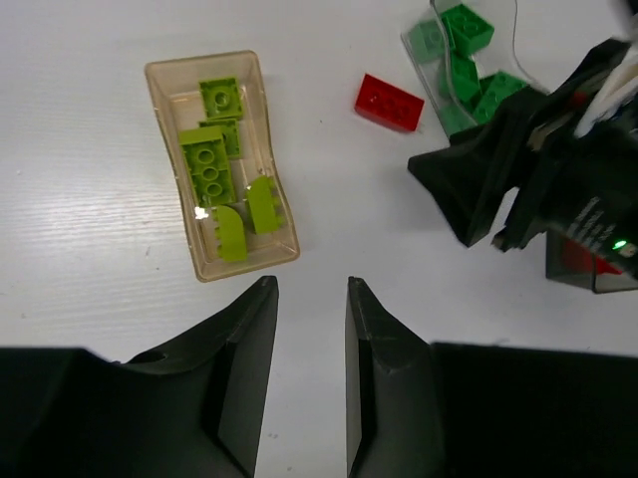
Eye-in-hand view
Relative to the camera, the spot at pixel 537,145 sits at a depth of 181mm.
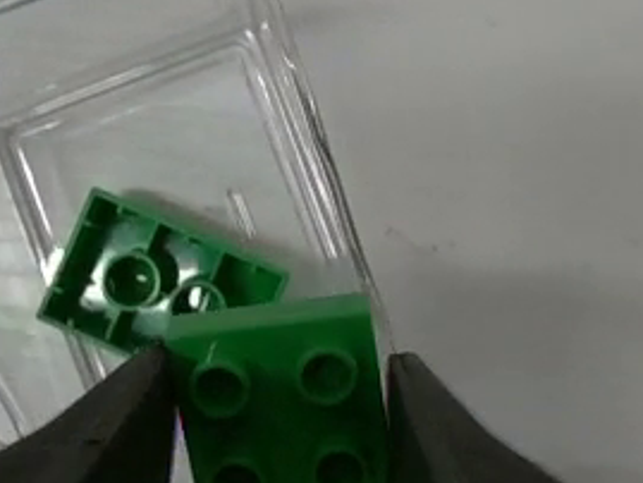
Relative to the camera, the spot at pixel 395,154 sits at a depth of 229mm.
